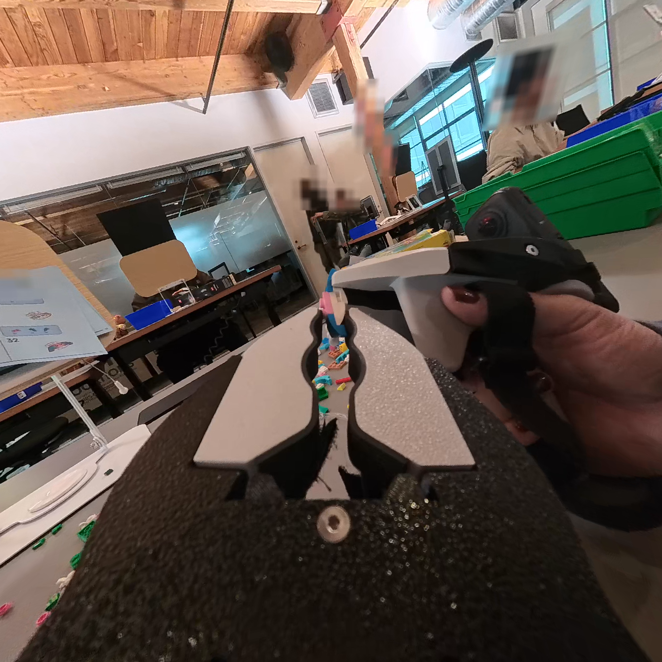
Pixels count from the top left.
The distance from the camera to the spot at pixel x=59, y=487 is 0.37 m.
The 3D distance between the spot at pixel x=150, y=319 and the spot at pixel x=59, y=487 comes to 1.54 m.
Given the spot at pixel x=14, y=327 and the spot at pixel x=298, y=81, the farther one from the lens is the spot at pixel x=298, y=81.
Between the spot at pixel x=395, y=56 and the spot at pixel x=150, y=319, the greater distance from the camera belongs to the spot at pixel x=395, y=56.
The spot at pixel x=56, y=401 has a depth from the camera of 1.37 m.
The spot at pixel x=470, y=462 sits 0.06 m from the camera.
The straight-line distance between the spot at pixel x=56, y=401 and the spot at pixel x=395, y=56 is 5.62 m.
